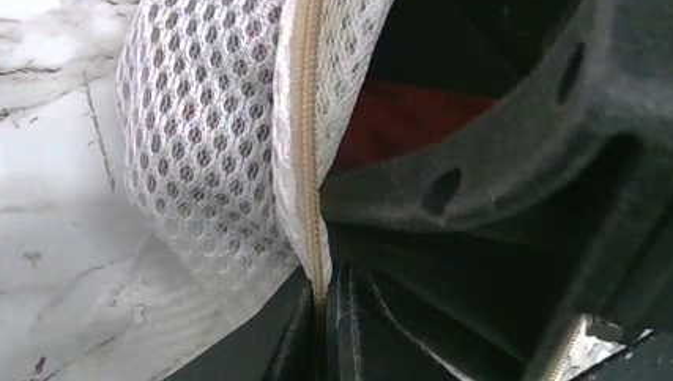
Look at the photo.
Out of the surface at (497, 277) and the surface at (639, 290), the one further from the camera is the surface at (497, 277).
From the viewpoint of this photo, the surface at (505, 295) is 12.6 cm away.
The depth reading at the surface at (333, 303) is 11.7 cm.
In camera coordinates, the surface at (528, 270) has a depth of 12.1 cm.
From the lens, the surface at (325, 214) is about 13.4 cm away.
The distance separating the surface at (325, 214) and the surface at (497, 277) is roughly 3.5 cm.
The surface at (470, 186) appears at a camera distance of 9.6 cm.
